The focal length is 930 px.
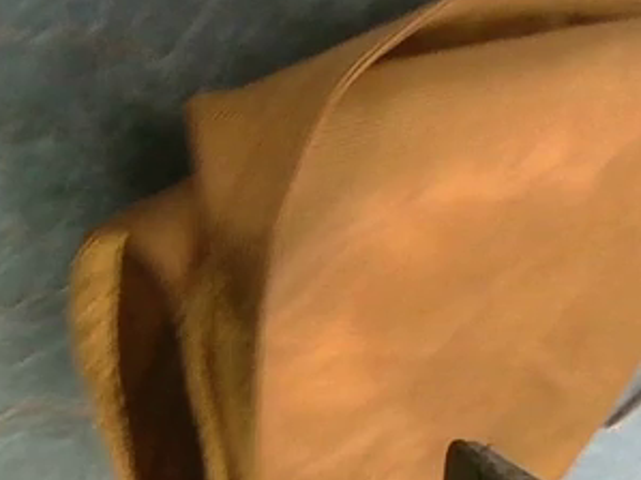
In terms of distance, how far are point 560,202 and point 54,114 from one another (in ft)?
0.451

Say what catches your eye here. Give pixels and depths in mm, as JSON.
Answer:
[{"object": "napkin", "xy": [446, 258], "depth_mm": 202}]

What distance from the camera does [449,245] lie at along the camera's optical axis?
0.647 feet

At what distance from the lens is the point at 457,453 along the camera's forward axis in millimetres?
138

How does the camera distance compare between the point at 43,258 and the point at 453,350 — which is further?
the point at 453,350

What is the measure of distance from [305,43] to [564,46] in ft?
0.198

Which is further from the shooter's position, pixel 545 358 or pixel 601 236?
pixel 545 358

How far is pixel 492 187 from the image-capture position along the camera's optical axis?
192mm

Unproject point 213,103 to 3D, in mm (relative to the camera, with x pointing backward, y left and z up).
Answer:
(-119, 14, 17)

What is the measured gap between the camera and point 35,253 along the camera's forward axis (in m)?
0.128

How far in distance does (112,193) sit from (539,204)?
114 millimetres

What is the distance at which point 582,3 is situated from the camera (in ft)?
0.629

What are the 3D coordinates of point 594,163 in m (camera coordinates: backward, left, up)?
(-0.221, -0.061, 0.016)

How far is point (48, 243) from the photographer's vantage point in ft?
0.422

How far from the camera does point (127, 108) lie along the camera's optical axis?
4.92 inches

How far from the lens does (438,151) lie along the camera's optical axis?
0.546ft

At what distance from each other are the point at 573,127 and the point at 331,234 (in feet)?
0.212

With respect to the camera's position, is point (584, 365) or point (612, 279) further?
point (584, 365)
